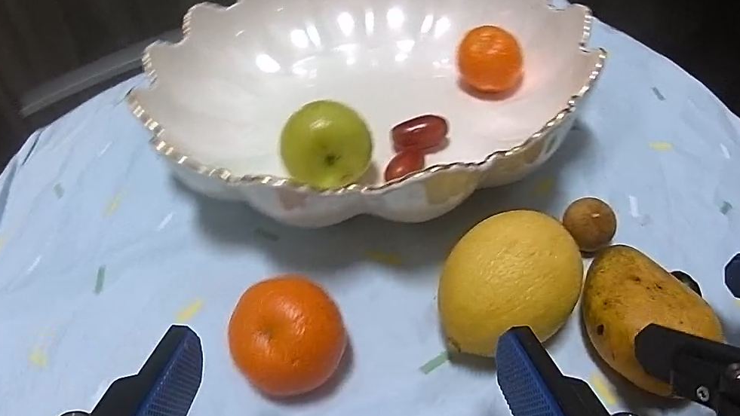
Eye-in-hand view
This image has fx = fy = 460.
The small orange at (287,338) is roughly 44 mm across.
Comparing the small orange at (287,338) and the green apple at (325,144), the smaller distance from the camera belongs to the small orange.
The distance of the small orange at (287,338) from the white scalloped bowl at (372,38) is about 271 mm.
